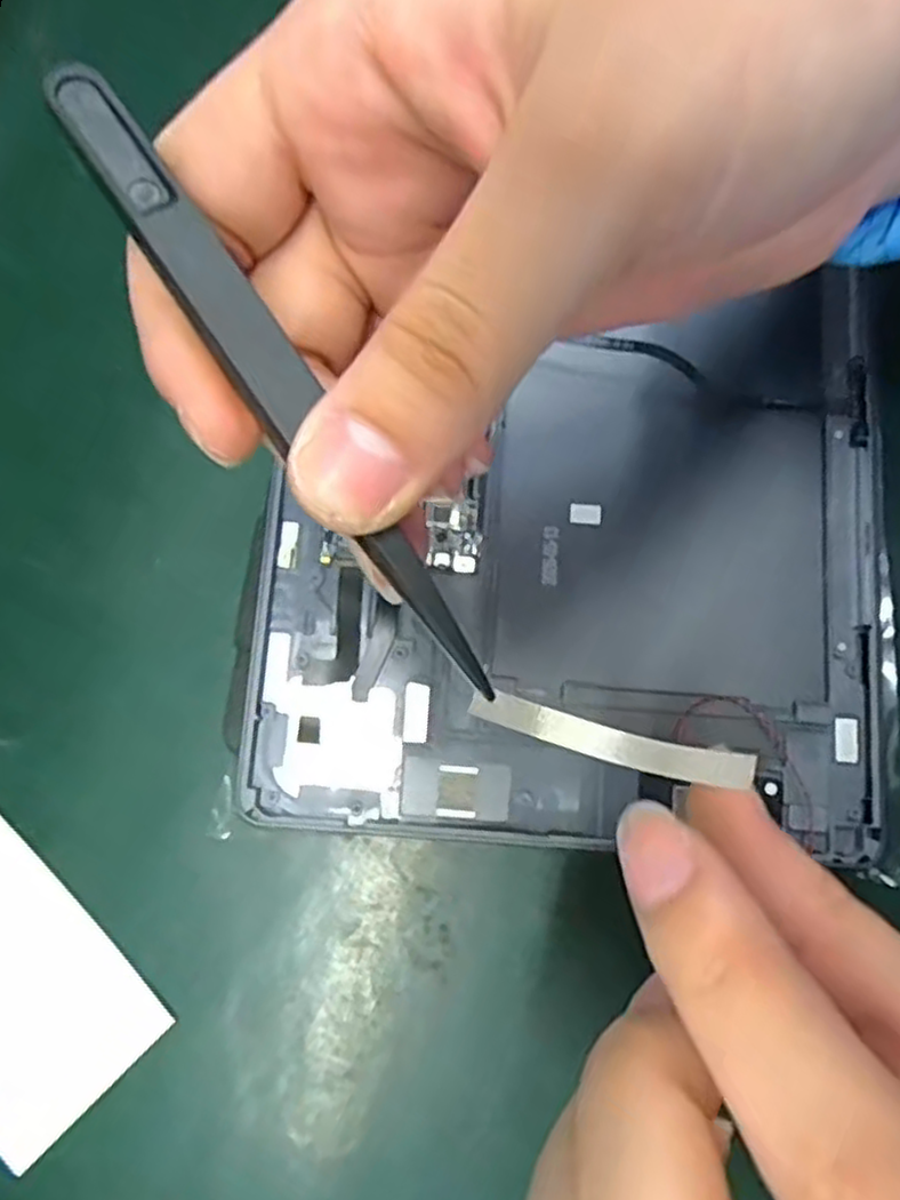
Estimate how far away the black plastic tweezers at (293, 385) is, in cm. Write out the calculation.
Edges: (60, 64), (489, 702)
Physical size across the line of sight ≈ 11.5 cm
Apparent size = sqrt((489 - 60)^2 + (702 - 64)^2) = 769 px
Focal length ≈ 810 px
Distance = focal length * physical size / apparent size = 810 * 11.5 / 769 = 12.1 cm
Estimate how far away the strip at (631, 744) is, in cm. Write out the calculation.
Edges: (469, 706), (755, 779)
Physical size across the line of sight ≈ 4.5 cm
Apparent size = sqrt((755 - 469)^2 + (779 - 706)^2) = 295 px
Distance = focal length * physical size / apparent size = 810 * 4.5 / 295 = 12.4 cm
